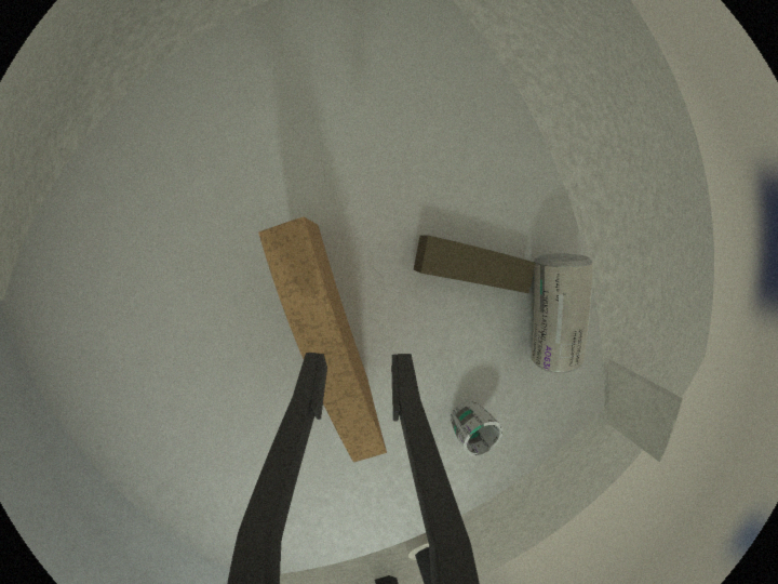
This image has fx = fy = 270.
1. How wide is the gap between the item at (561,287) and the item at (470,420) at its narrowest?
roughly 7.5 cm
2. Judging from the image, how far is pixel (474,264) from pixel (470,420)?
roughly 16.3 cm
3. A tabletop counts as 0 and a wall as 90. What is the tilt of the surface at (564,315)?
roughly 41°
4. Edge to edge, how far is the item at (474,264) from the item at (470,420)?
roughly 13.6 cm
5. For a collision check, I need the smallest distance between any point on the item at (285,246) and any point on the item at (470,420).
roughly 11.0 cm
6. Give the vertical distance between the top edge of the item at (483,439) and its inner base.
roughly 4.8 cm
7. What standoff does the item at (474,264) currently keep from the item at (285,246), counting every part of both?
roughly 7.2 cm
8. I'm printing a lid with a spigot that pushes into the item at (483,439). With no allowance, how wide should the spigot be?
roughly 4.1 cm
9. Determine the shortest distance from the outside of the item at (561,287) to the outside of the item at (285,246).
roughly 18.4 cm
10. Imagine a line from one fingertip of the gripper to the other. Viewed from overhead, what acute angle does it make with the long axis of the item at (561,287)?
roughly 83°
